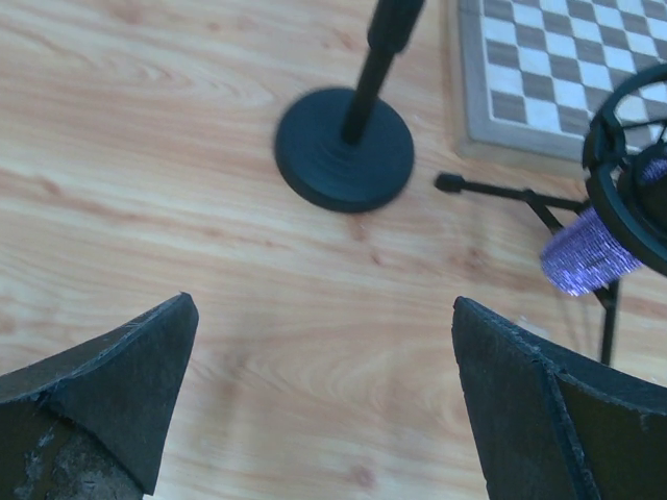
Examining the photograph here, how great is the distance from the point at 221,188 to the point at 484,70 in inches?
9.66

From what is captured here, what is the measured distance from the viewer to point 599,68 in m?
0.42

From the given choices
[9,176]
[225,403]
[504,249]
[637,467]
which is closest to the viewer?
[637,467]

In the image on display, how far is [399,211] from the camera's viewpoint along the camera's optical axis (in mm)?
344

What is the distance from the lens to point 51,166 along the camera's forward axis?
0.991 ft

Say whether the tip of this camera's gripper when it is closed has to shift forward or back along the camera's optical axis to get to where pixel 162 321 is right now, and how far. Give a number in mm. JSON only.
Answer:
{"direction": "back", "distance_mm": 31}

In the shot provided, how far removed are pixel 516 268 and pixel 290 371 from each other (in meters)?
0.19

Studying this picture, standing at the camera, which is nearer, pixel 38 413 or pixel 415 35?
pixel 38 413

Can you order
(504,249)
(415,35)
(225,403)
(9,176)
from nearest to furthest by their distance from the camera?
(225,403), (9,176), (504,249), (415,35)

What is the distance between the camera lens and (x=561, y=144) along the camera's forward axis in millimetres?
373

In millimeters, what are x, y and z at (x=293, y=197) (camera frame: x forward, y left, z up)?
(330, 30, 38)

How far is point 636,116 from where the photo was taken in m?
0.41

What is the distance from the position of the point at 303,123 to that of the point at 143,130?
11.8 centimetres

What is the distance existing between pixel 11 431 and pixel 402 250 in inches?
11.33

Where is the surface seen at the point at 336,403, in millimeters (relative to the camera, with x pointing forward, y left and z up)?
(279, -1, -96)

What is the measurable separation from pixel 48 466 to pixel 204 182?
0.879 ft

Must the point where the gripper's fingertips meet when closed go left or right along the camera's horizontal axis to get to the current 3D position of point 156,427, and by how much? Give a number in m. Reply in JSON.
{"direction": "left", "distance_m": 0.042}

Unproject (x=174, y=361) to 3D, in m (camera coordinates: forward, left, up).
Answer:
(0.128, 0.046, -0.032)

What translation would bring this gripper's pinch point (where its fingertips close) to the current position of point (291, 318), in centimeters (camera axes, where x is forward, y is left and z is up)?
(14.6, 2.4, -2.6)

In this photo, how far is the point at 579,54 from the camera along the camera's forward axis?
0.42 m

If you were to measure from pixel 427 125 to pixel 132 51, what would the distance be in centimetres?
24.6

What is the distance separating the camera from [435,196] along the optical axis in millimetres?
357

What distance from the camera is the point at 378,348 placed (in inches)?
11.75

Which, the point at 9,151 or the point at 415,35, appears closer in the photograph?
the point at 9,151

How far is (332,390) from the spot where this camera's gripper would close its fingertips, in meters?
0.15

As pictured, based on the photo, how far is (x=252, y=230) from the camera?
31.4cm

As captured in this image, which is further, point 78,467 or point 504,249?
point 504,249
